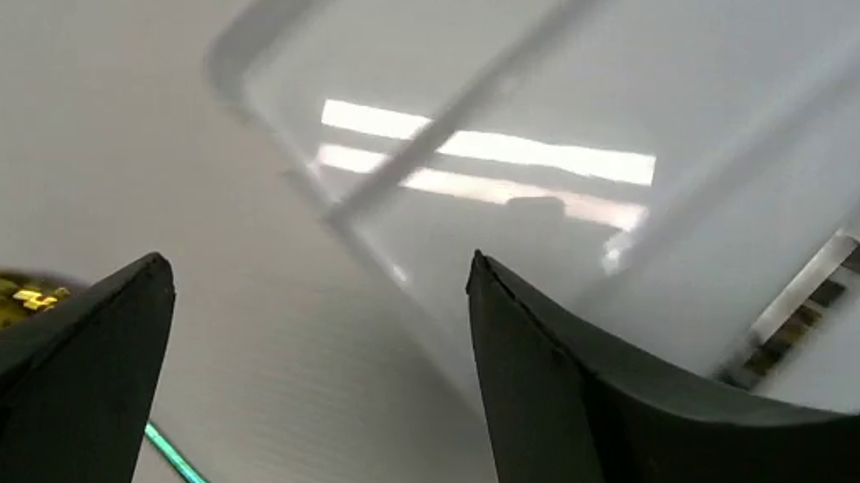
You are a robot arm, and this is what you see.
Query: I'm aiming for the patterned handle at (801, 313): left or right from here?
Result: Right
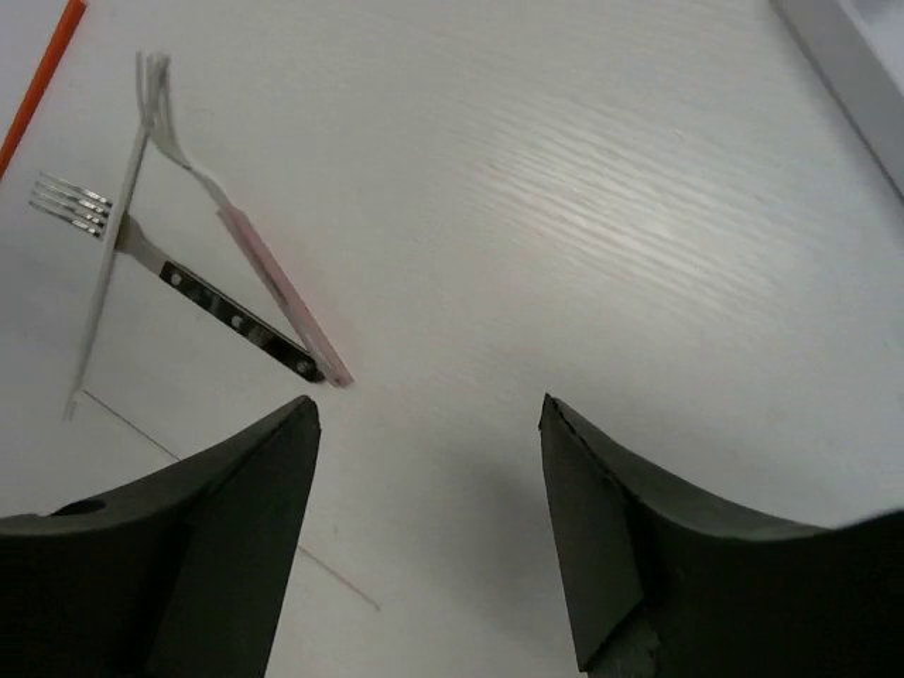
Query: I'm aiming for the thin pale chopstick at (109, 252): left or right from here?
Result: Left
